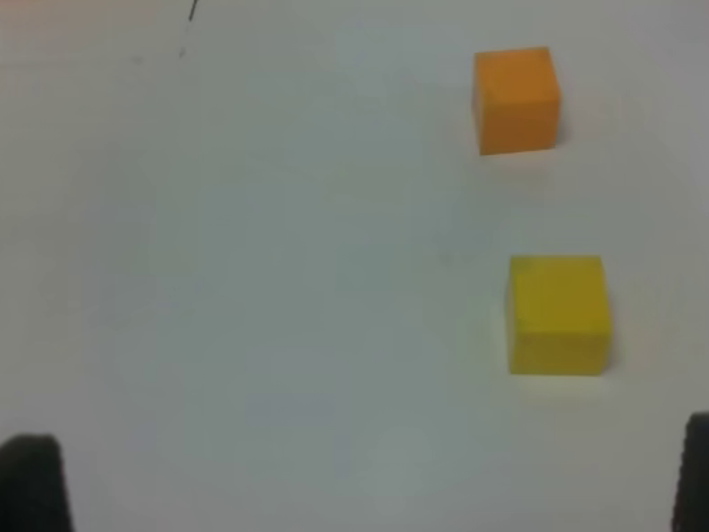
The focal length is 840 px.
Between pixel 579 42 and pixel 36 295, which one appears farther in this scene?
pixel 579 42

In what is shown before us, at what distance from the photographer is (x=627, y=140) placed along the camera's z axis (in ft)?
1.481

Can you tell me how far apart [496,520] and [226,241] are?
7.21 inches

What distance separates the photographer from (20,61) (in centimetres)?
49.8

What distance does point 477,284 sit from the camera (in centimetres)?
39.9

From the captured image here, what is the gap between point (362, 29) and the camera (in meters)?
0.514

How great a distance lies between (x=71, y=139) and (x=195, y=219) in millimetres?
94

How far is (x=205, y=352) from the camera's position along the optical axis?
0.379 m

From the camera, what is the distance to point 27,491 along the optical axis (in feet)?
0.343

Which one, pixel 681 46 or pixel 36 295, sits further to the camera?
pixel 681 46

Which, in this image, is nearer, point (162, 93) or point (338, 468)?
point (338, 468)

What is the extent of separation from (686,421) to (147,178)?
28.3cm

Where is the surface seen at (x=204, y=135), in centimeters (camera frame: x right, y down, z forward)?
(-8.3, -7.2, 46.2)

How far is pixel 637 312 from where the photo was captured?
38.6cm

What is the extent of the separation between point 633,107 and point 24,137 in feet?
1.094

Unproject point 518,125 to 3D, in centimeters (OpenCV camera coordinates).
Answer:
(8.3, -7.2, 43.1)

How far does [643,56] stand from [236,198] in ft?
0.821

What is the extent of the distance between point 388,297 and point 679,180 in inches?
6.42

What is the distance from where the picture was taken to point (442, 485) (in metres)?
0.340

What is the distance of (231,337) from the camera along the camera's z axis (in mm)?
383

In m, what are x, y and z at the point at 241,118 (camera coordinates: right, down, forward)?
(-0.063, -0.083, 0.469)
